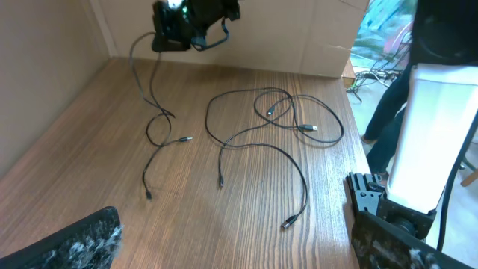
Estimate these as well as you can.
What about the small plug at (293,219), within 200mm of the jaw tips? No
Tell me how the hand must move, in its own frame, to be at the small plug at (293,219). 102mm right, then 276mm down, then 273mm forward
